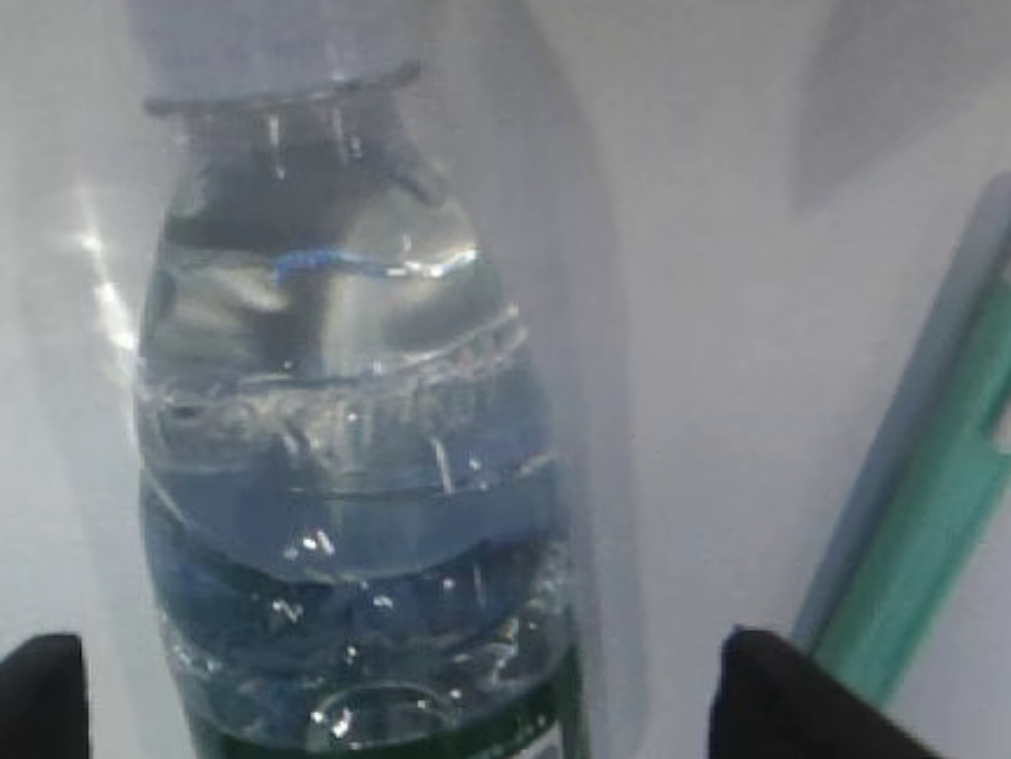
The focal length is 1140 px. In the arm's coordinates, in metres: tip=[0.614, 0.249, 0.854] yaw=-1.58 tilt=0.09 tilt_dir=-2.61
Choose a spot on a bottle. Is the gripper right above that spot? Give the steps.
Bottle: pixel (358, 533)
Spot straight below the gripper: (390, 569)
Offset right in the picture ≈ -0.003 m
Offset up in the picture ≈ 0.003 m
Picture right, in the arm's axes = (cos(yaw), sin(yaw)) = (cos(-1.58), sin(-1.58)) = (-0.009, -1.000)
Picture up, in the arm's axes = (-sin(yaw), cos(yaw)) = (1.000, -0.009)
Move = offset right × picture right + offset up × picture up = -0.003 × (-0.009, -1.000) + 0.003 × (1.000, -0.009) = (0.003, 0.003) m
Goal = tip + move = (0.614, 0.249) + (0.003, 0.003) = (0.617, 0.252) m
Length of the move = √(0.003² + 0.003²) = 0.004 m
Lined up (within 0.02 m)? 0.004 < 0.02, so yes
